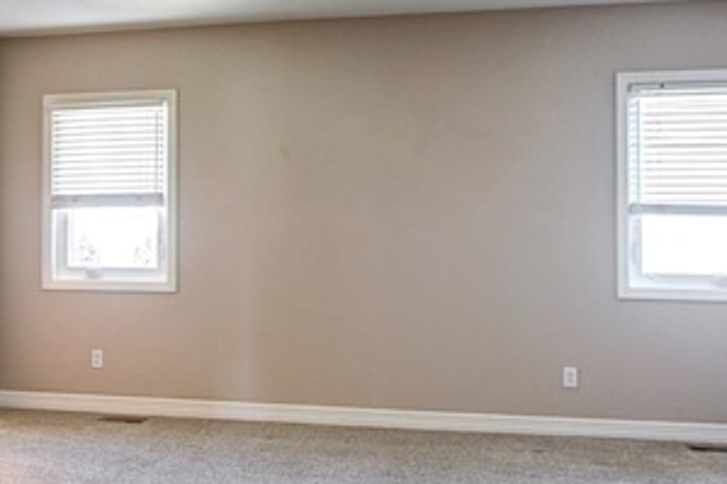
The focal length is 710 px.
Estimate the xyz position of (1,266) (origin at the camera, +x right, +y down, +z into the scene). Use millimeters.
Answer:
(-2619, 175, 4894)

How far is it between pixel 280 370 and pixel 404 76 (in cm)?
209

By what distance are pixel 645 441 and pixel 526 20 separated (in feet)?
8.68

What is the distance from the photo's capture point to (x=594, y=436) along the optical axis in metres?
4.42

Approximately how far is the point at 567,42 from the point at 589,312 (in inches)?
65.5

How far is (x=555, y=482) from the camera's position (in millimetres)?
3509

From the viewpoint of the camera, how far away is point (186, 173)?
4767 mm

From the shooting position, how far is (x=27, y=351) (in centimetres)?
486

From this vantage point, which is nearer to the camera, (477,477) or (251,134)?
(477,477)

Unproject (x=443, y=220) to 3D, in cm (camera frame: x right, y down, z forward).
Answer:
(49, -14, 459)

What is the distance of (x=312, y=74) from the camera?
4.70 m

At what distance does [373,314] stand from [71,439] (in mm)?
1995

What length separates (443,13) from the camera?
4.61 meters

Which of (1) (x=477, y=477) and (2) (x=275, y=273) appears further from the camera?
(2) (x=275, y=273)

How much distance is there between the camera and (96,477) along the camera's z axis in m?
3.33

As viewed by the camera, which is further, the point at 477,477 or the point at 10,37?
the point at 10,37

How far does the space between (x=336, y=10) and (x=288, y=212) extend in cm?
132

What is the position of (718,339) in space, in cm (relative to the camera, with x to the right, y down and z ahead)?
(208, 58, 441)

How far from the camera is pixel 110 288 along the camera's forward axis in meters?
4.80

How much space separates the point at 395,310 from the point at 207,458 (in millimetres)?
1533

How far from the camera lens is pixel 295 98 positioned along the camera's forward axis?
4711 millimetres
